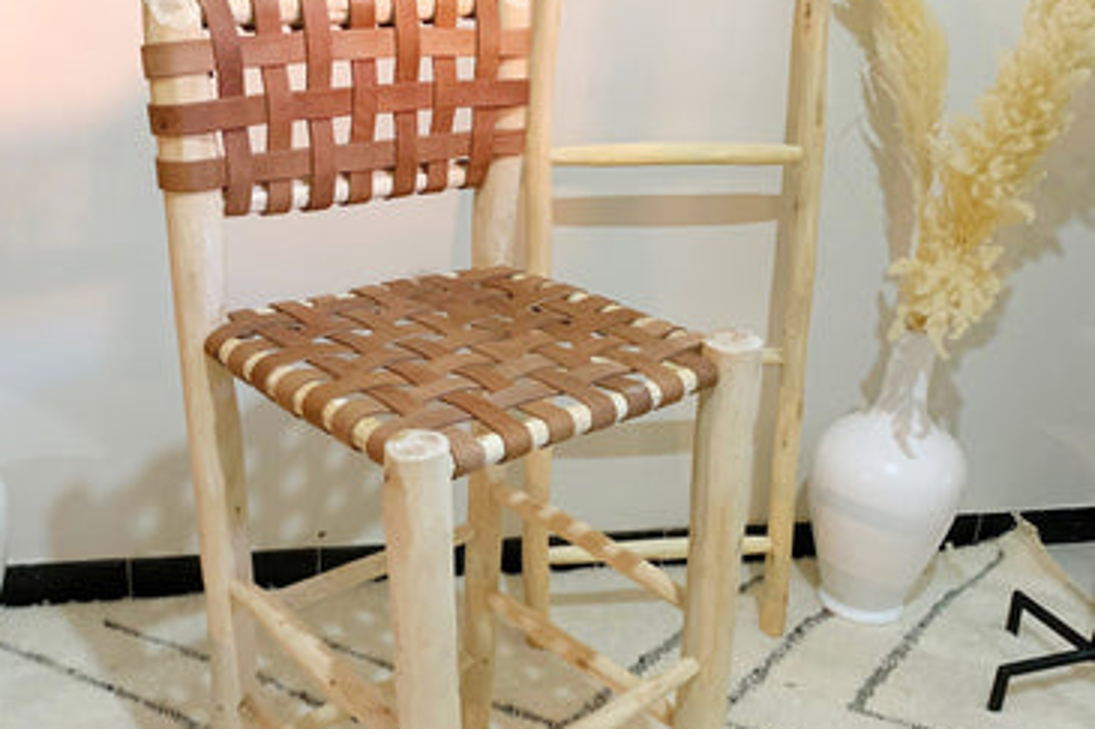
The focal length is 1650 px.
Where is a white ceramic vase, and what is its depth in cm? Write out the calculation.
Pixel: (883, 493)
Edges: (859, 622), (919, 334)
Size in pixels = √((919 - 859)² + (622 - 334)²) = 294 px
Physical size ≈ 42.2 cm
Distance = focal length × physical size / size in pixels = 1650 × 42.2 / 294 = 236.8 cm
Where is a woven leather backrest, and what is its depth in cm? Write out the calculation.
Pixel: (343, 94)
Edges: (151, 115), (523, 76)
Size in pixels = √((523 - 151)² + (115 - 76)²) = 374 px
Physical size ≈ 38.7 cm
Distance = focal length × physical size / size in pixels = 1650 × 38.7 / 374 = 170.7 cm
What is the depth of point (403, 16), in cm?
170.4
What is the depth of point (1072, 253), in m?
2.551
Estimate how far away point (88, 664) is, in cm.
232.3
